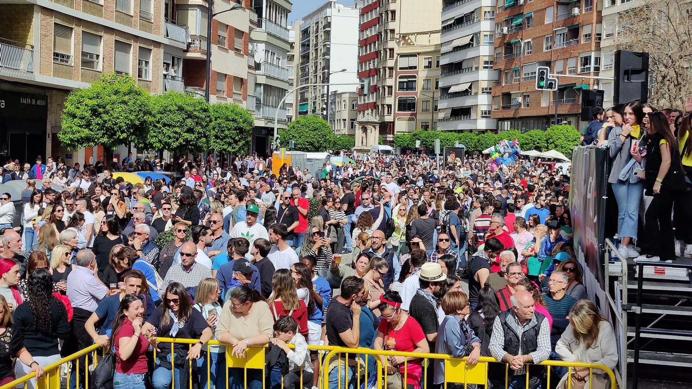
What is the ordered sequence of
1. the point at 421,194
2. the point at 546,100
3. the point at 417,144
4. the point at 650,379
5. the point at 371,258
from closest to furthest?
the point at 650,379
the point at 371,258
the point at 421,194
the point at 417,144
the point at 546,100

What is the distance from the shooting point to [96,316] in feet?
23.9

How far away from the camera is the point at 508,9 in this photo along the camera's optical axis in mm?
67375

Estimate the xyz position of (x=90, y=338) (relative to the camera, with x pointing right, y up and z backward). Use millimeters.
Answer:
(-2621, -1478, -7492)

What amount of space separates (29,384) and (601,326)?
4.99 meters

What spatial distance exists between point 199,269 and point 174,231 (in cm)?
163

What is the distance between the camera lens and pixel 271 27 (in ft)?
180

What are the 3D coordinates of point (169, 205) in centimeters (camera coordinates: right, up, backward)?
(-301, -18, -1245)

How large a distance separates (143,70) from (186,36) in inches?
189

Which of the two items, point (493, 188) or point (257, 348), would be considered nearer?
point (257, 348)

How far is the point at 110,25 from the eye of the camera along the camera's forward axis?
31.8 metres

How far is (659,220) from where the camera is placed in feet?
23.9

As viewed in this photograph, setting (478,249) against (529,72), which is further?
(529,72)

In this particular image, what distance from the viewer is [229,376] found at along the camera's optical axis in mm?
7082

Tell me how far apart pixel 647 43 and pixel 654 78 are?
1.39m

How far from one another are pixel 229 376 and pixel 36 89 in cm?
2508

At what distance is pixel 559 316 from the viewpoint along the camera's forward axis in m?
7.52

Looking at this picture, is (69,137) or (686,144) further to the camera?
(69,137)

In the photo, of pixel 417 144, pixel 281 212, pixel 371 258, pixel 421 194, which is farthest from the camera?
pixel 417 144

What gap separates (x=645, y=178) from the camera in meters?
7.42

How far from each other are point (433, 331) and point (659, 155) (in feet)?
9.44

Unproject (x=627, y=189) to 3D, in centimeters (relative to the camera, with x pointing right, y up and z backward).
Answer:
(294, 5, -763)

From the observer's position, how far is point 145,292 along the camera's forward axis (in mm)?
7469
